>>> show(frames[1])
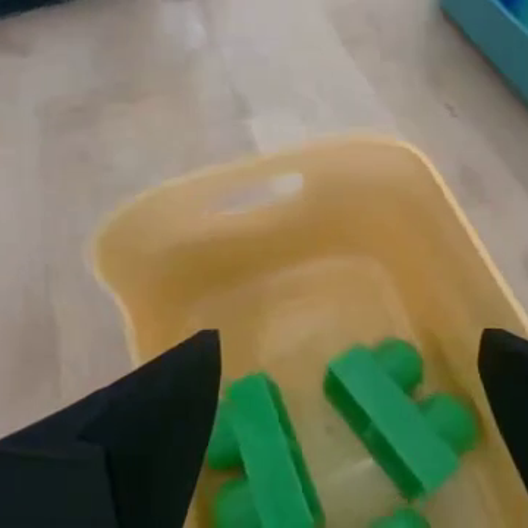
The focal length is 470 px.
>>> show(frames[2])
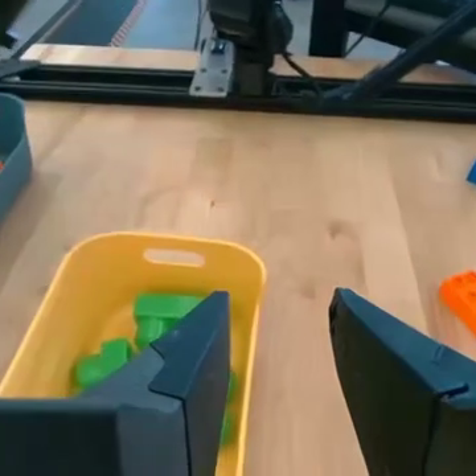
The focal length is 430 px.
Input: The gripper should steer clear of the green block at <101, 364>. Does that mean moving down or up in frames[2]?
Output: up
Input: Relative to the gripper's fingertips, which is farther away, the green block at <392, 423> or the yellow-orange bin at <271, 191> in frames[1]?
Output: yellow-orange bin
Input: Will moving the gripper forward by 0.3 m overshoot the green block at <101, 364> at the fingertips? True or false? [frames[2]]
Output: true
